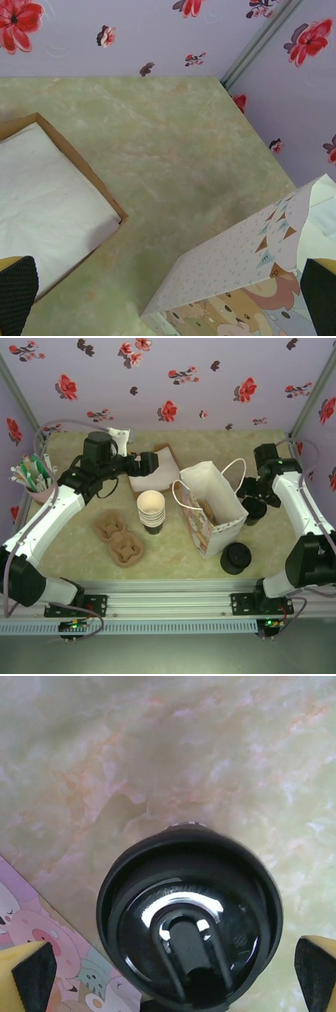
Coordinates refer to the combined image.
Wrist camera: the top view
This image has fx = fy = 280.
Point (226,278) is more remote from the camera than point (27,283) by 149 millimeters.
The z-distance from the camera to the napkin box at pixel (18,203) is 343 millimeters.
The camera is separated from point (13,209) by 335 millimeters.
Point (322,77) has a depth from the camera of 664 millimeters.
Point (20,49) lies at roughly 442 millimeters from the camera.
